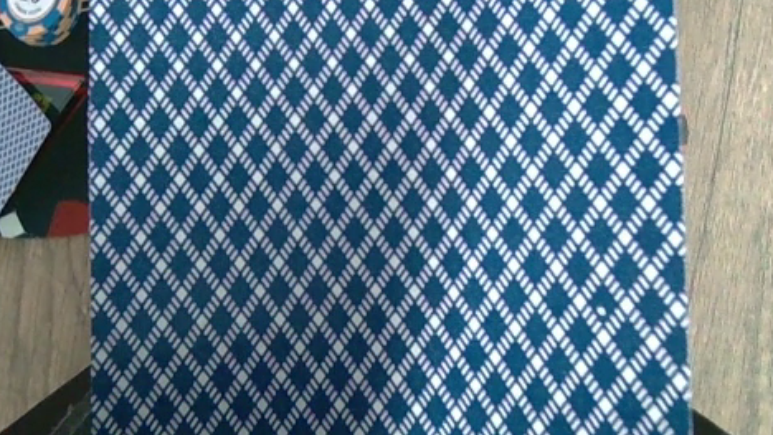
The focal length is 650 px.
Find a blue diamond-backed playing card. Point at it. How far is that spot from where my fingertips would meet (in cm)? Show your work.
Where the fingertips would meet: pixel (359, 379), depth ≈ 9.5 cm
Blue diamond-backed playing card: pixel (387, 186), depth ≈ 6.5 cm
Forward = object depth − fingertip depth = 6.5 − 9.5 = -3.0 cm
Right of the fingertips ≈ 0.3 cm
Down from the fingertips ≈ -3.0 cm
Straight-line distance = √(forward² + right² + down²) = √((-3.0)² + 0.3² + (-3.0)²) = 4.3 cm
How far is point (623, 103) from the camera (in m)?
0.061
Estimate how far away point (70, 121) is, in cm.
30.7
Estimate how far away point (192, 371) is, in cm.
6.7
